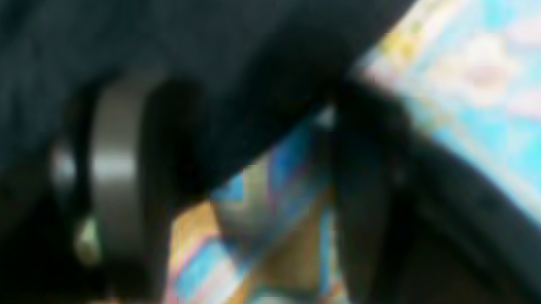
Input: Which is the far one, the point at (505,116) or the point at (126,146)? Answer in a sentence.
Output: I'd go with the point at (505,116).
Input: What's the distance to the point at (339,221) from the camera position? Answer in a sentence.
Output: It's roughly 11.1 centimetres from the lens.
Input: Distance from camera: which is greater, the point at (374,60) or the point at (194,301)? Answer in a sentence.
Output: The point at (194,301) is the more distant one.
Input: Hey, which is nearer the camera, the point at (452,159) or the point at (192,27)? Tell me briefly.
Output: Looks like the point at (452,159).
